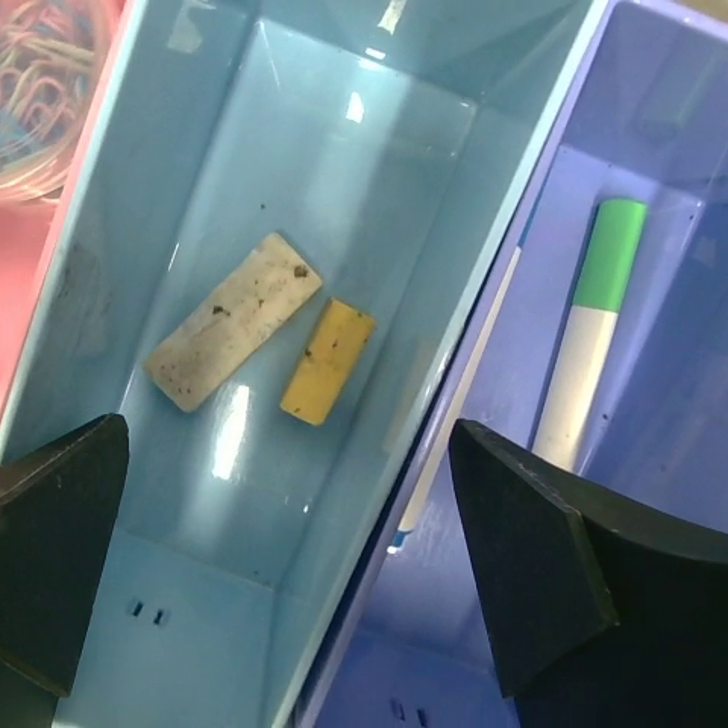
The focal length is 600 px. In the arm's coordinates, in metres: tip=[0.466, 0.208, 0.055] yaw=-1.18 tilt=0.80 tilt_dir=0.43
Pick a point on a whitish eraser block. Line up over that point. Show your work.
Whitish eraser block: pixel (272, 284)
Where the gripper would land: (293, 410)
Gap right in the picture ≈ -0.007 m
Gap up in the picture ≈ 0.040 m
Picture right, in the arm's axes = (cos(yaw), sin(yaw)) = (cos(-1.18), sin(-1.18)) = (0.381, -0.925)
Picture up, in the arm's axes = (-sin(yaw), cos(yaw)) = (0.925, 0.381)
Move = gap right · picture right + gap up · picture up = -0.007 · (0.381, -0.925) + 0.040 · (0.925, 0.381) = (0.034, 0.022) m
Goal = tip + move = (0.466, 0.208) + (0.034, 0.022) = (0.500, 0.230) m
Length of the move = √(0.034² + 0.022²) = 0.040 m
Lined up already (within 0.02 m)? 0.040 ≥ 0.02, so no
